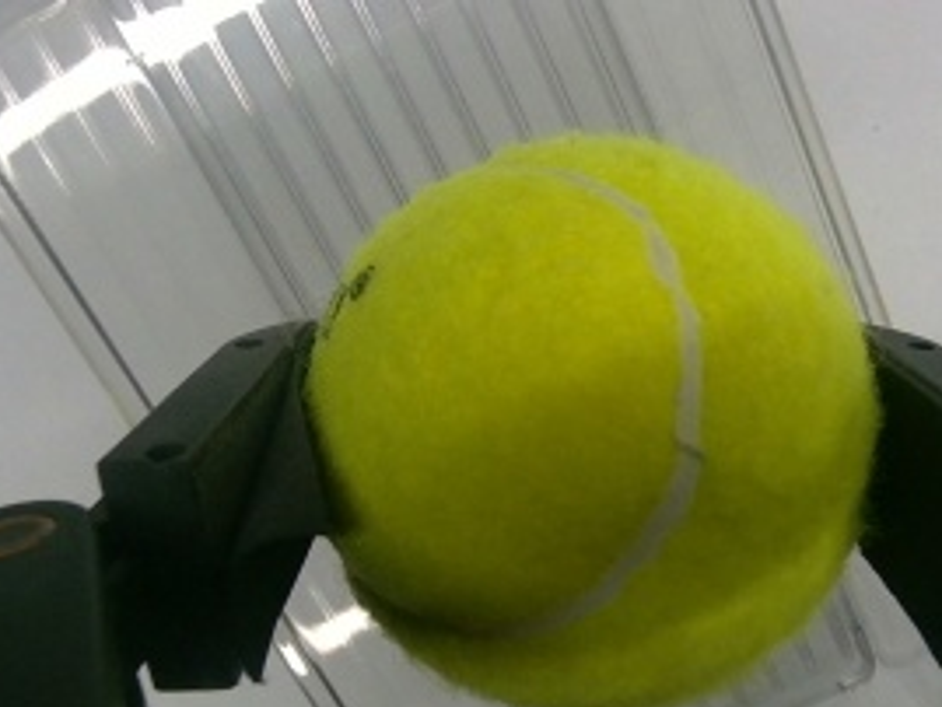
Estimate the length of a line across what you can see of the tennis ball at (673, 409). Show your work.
Actual size ≈ 6.6 cm
Endpoints: (329, 477), (868, 372)
Apparent size = √((868 − 329)² + (477 − 372)²) = 549 px
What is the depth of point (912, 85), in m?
0.165
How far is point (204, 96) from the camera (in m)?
0.158
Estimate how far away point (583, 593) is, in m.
0.083
